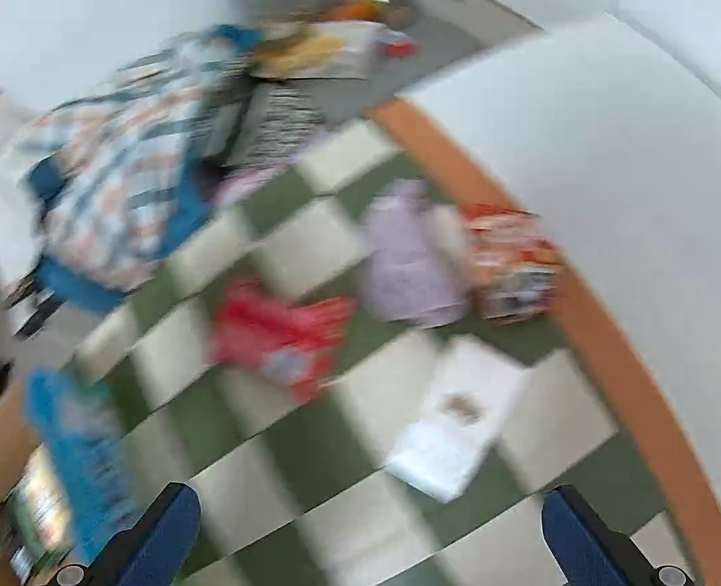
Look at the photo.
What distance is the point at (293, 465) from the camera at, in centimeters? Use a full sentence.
The camera is separated from the point at (293, 465) by 28.3 centimeters.
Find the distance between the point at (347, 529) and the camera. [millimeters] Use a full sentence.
The point at (347, 529) has a depth from the camera of 257 millimeters.
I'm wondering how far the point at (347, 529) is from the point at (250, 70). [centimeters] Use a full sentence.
The point at (250, 70) and the point at (347, 529) are 91.2 centimeters apart.
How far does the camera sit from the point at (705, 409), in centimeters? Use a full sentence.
The point at (705, 409) has a depth from the camera of 21.7 centimeters.
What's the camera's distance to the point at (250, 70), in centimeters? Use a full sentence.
In camera coordinates, the point at (250, 70) has a depth of 82.0 centimeters.
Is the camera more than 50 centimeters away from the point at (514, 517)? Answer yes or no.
no
